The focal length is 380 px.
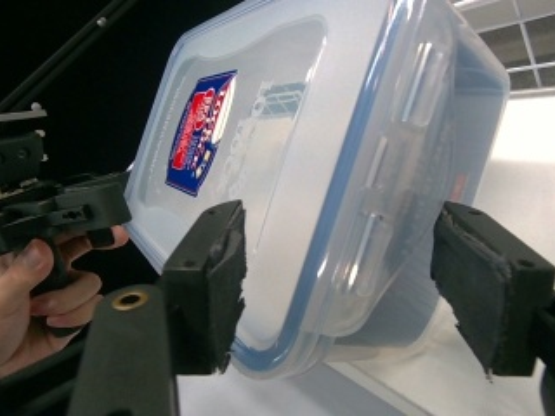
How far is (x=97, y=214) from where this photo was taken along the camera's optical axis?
8.76 inches

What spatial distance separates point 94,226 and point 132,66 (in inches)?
39.79

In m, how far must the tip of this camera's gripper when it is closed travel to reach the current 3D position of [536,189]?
0.330

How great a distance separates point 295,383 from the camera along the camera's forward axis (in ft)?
1.305

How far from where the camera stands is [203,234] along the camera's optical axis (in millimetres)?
84

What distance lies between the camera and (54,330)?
286 millimetres

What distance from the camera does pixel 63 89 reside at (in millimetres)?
1023

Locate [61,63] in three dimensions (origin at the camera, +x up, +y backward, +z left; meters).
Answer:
(0.372, -1.009, 0.551)

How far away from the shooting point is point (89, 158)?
1.083 metres

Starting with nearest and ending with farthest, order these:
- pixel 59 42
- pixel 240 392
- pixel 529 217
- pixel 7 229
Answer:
1. pixel 7 229
2. pixel 529 217
3. pixel 240 392
4. pixel 59 42

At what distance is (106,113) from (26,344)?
931mm

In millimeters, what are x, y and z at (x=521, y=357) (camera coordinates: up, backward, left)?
(-29, -70, -48)

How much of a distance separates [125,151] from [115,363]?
3.833 ft

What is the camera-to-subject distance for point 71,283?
0.287m

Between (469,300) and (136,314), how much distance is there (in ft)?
0.224

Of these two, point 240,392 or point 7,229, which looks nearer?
point 7,229

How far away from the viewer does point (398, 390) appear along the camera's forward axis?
30.9cm

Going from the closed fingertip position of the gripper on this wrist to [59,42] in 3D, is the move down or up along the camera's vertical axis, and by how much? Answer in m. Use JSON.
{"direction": "up", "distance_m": 0.430}

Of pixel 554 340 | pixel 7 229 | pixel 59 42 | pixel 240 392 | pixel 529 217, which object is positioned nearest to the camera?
pixel 554 340

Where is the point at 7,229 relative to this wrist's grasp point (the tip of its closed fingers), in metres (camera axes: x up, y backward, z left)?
(-0.006, -0.112, 0.168)

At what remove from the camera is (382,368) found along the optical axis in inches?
12.94

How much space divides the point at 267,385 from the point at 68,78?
967 millimetres

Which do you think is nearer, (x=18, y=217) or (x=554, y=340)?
(x=554, y=340)

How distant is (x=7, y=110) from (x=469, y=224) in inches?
45.57

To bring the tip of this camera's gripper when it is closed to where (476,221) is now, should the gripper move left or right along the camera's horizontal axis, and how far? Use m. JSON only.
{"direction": "right", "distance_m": 0.029}

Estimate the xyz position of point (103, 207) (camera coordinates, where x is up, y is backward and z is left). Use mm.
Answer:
(0, -220, 97)

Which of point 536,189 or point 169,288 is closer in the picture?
point 169,288
